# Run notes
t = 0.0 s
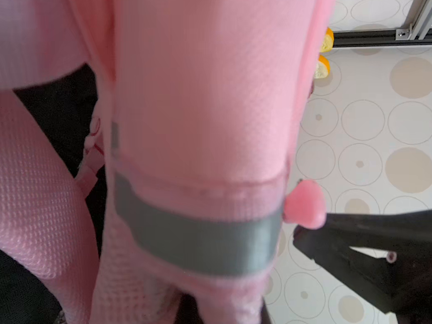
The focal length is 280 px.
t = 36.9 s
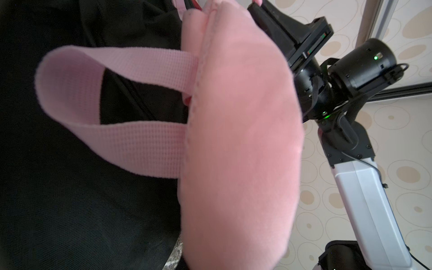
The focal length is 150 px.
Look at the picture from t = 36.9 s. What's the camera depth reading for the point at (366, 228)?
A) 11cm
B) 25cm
B)
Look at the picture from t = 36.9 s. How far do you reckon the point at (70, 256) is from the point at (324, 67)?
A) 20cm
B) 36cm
B)
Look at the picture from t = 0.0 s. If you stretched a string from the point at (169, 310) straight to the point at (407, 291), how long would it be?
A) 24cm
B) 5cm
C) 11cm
C)
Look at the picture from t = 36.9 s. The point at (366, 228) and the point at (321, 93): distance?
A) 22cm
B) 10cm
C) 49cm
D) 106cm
A)
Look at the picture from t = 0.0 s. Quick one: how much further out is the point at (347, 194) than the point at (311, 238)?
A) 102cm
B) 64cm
B)
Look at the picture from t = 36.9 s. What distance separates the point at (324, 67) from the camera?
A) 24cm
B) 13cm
A)
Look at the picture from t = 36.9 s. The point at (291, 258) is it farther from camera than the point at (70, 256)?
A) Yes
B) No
A)
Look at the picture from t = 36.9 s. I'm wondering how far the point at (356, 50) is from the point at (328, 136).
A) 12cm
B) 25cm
A)
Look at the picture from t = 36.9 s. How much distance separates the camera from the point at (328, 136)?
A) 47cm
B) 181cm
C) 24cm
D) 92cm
C)
